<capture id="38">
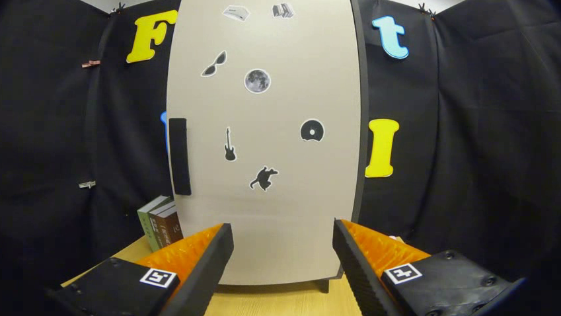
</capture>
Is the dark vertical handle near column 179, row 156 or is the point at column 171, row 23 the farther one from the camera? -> The point at column 171, row 23.
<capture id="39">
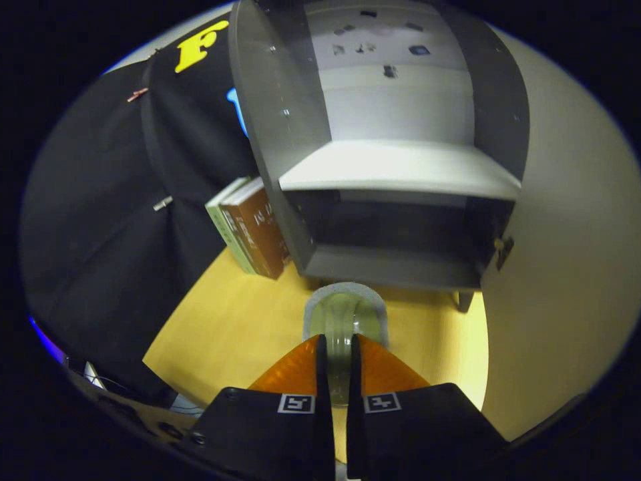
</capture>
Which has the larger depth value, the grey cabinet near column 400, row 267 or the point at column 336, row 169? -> The grey cabinet near column 400, row 267.
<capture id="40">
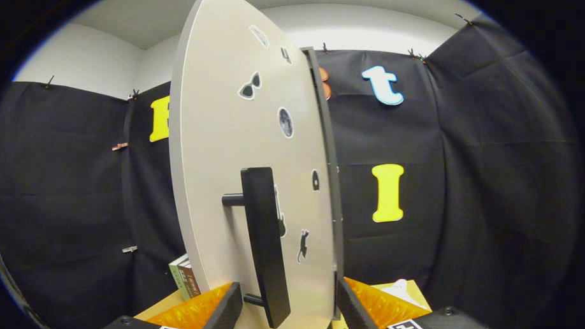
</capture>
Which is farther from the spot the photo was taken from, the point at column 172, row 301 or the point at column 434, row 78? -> The point at column 434, row 78.
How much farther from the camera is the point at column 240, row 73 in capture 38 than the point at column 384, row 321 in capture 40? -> 8.9 inches.
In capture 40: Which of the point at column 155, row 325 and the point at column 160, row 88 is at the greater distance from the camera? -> The point at column 160, row 88.
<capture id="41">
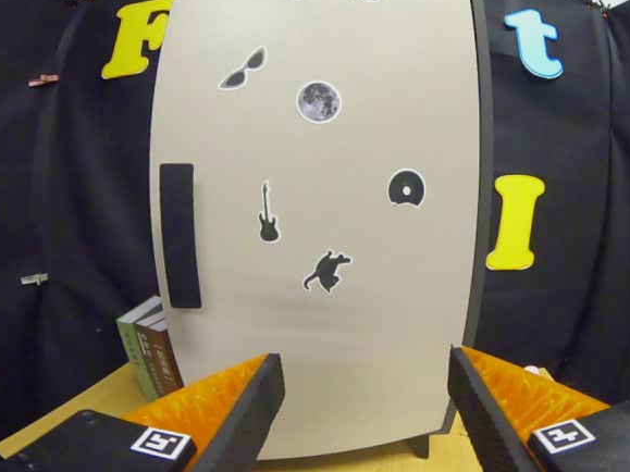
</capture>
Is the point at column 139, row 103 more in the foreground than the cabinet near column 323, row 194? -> No.
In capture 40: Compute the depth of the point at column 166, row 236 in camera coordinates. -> Around 35.1 inches.
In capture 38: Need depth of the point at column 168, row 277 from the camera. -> Around 2.8 inches.
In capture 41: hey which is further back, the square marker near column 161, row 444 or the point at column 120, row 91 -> The point at column 120, row 91.
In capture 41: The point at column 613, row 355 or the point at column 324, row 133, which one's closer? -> The point at column 324, row 133.
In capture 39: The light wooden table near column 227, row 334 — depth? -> Around 17.8 inches.
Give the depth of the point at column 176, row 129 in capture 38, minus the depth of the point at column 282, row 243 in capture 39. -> -10.6 inches.
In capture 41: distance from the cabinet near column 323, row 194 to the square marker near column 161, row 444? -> Around 10.2 inches.
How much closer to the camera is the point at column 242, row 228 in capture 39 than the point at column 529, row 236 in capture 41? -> 14.6 inches.
